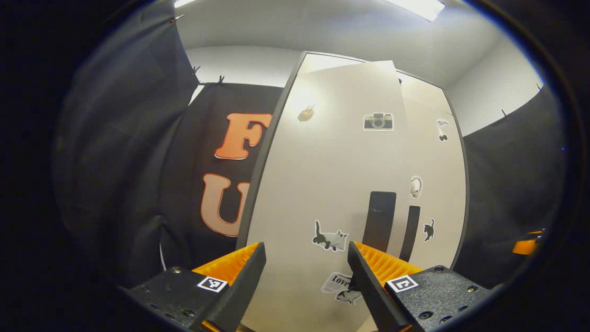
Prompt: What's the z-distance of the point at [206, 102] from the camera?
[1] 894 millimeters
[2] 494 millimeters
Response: [1]

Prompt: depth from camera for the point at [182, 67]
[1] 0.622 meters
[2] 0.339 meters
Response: [1]

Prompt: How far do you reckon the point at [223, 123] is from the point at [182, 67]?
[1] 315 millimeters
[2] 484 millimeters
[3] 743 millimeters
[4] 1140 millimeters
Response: [2]

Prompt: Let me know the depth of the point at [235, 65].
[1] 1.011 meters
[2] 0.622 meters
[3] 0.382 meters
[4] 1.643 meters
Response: [4]

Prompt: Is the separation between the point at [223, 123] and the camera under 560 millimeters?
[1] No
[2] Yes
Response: [1]

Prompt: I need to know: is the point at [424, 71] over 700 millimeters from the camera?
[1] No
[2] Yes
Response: [2]

